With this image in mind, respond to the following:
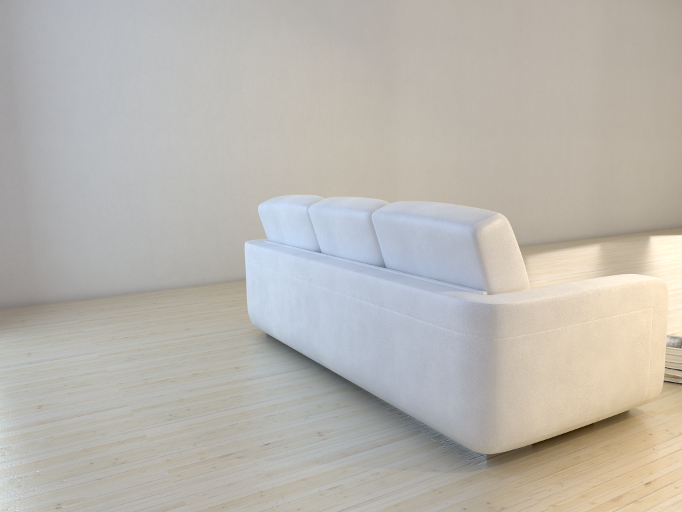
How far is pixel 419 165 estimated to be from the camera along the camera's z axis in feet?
20.8

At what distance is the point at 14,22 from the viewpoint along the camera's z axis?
4.33 metres

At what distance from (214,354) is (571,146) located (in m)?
5.90

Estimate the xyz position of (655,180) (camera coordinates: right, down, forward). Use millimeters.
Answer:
(4504, -1084, 8472)

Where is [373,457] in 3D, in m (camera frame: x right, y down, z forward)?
(0.11, 0.70, 2.05)

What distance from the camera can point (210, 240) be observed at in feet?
17.3

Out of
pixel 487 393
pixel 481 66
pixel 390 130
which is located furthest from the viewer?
pixel 481 66

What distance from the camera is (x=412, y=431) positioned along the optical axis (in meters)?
2.25

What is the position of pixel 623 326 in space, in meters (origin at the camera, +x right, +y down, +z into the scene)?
(1.01, 0.25, 2.11)

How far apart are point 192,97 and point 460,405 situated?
397 cm

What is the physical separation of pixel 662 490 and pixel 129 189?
4295 millimetres

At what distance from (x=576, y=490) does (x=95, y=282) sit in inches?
161

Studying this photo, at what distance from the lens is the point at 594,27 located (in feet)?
24.5

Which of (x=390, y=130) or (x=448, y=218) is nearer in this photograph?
(x=448, y=218)

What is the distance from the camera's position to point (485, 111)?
672 cm

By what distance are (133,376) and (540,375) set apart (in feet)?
6.45

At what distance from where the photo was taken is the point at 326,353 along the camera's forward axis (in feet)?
8.99

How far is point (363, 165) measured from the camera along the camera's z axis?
5.98 metres

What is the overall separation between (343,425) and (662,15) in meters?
8.31

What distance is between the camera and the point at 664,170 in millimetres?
8552

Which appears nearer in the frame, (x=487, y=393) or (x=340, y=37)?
(x=487, y=393)

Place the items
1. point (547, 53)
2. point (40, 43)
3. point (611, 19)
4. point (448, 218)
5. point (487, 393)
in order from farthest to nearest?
1. point (611, 19)
2. point (547, 53)
3. point (40, 43)
4. point (448, 218)
5. point (487, 393)

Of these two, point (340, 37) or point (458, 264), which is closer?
point (458, 264)
